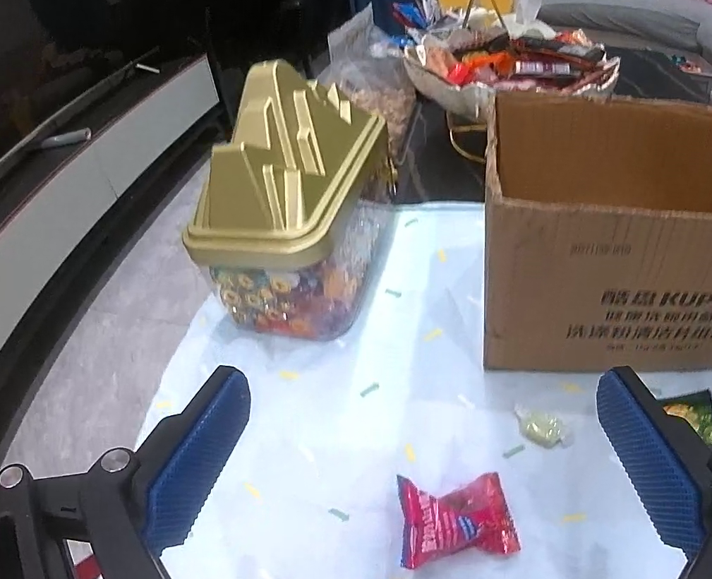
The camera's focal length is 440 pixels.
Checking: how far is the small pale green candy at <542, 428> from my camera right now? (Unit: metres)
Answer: That's 0.249 metres.
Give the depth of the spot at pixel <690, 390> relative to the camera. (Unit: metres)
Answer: It's about 0.239 metres away.
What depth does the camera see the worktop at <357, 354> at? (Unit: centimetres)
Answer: I'd estimate 33.1 centimetres.
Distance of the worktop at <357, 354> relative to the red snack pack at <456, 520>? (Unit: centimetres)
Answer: Around 15.6 centimetres.
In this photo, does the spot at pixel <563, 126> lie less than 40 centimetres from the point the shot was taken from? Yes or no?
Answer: yes
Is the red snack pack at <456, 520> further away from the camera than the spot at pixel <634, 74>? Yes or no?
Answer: no
